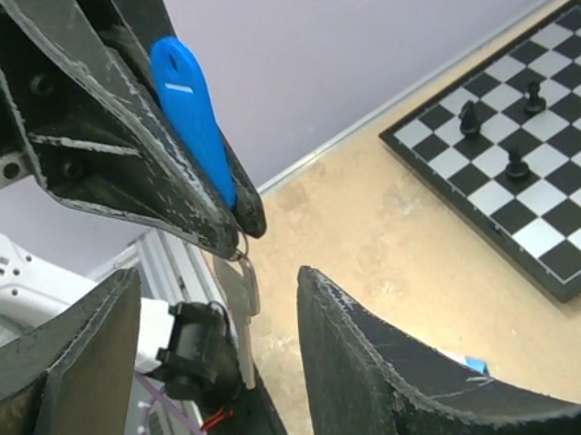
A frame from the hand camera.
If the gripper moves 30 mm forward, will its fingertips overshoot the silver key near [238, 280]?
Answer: yes
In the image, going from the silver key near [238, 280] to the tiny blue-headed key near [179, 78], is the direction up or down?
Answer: up
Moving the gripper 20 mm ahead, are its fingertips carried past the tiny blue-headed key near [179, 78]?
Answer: no
